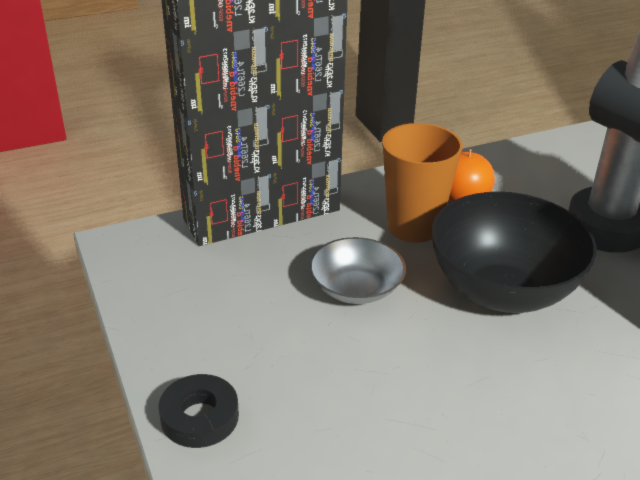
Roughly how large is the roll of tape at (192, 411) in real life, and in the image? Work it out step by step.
Actual span ~ 6.9 cm
Edges: (159, 411), (238, 411)
Span in the image = 238 - 159 = 79 px
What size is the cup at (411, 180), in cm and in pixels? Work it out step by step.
Actual span ~ 13.3 cm
Edges: (397, 236), (427, 124)
Span in the image = sqrt((427 - 397)**2 + (236 - 124)**2) = 116 px
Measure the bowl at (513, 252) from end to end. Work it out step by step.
Actual span ~ 16.6 cm
Edges: (435, 252), (595, 252)
Span in the image = 595 - 435 = 160 px
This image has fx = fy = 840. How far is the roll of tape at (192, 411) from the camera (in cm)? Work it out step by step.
Distance = focal length * actual span / span in the image = 840 * 6.9 / 79 = 73.4 cm
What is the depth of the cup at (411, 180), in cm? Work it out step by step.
Distance = focal length * actual span / span in the image = 840 * 13.3 / 116 = 96.3 cm
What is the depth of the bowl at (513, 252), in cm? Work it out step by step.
Distance = focal length * actual span / span in the image = 840 * 16.6 / 160 = 87.2 cm
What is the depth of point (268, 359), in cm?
81.7
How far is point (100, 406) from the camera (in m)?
1.913
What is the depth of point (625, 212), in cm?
94.9
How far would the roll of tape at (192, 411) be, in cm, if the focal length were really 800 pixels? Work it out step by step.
Distance = focal length * actual span / span in the image = 800 * 6.9 / 79 = 69.9 cm
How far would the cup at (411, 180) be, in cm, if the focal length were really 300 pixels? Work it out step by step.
Distance = focal length * actual span / span in the image = 300 * 13.3 / 116 = 34.4 cm
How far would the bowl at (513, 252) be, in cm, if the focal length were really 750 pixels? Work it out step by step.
Distance = focal length * actual span / span in the image = 750 * 16.6 / 160 = 77.8 cm
